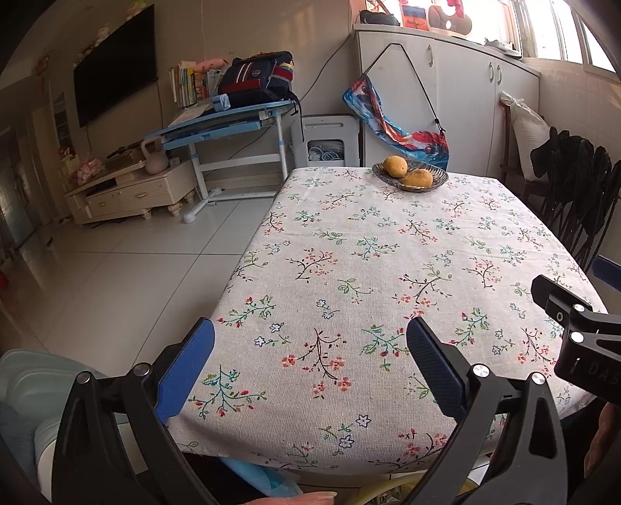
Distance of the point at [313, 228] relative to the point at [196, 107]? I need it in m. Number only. 1.190
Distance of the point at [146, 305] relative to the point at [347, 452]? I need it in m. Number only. 0.984
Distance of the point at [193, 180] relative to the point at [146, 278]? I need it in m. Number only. 0.792
